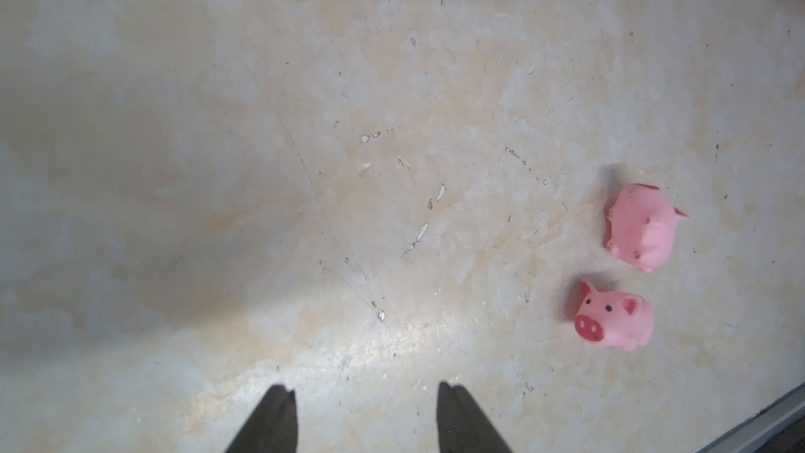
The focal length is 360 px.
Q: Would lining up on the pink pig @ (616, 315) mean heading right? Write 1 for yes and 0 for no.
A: 1
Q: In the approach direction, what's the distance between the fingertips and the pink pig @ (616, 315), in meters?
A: About 0.080 meters
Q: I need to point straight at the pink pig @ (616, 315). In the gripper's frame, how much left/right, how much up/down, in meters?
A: Right: 0.139 meters / down: 0.056 meters
